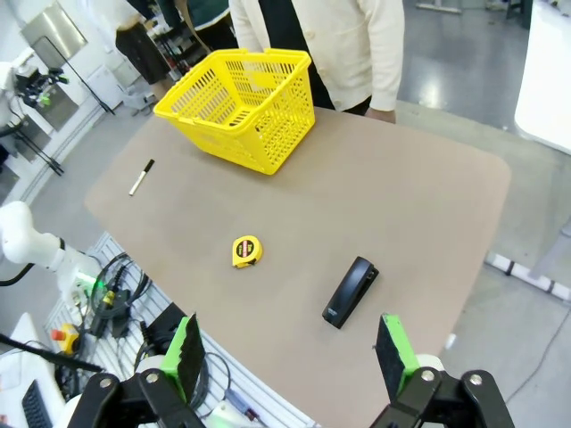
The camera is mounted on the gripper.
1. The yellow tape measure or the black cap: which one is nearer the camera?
the yellow tape measure
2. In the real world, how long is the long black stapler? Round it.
11 centimetres
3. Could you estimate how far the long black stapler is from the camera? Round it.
49 centimetres
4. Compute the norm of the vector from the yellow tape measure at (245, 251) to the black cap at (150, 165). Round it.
53 centimetres
